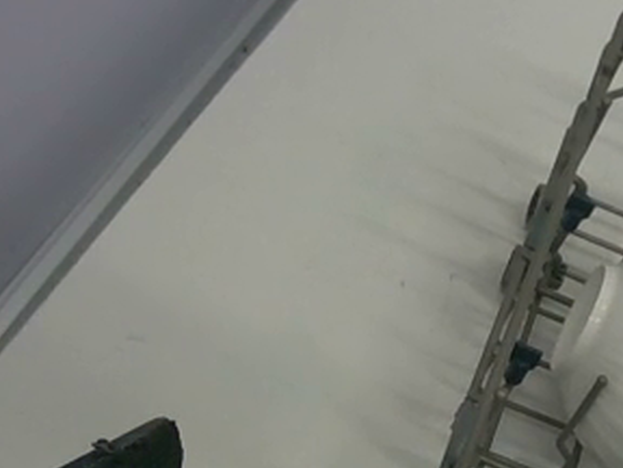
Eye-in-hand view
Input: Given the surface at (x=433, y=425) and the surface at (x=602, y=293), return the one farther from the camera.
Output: The surface at (x=433, y=425)
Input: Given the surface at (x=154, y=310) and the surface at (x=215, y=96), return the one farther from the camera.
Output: The surface at (x=215, y=96)
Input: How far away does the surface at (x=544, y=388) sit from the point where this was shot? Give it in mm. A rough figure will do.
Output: ~433 millimetres
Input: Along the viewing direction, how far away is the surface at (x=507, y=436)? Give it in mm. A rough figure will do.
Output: ~418 millimetres
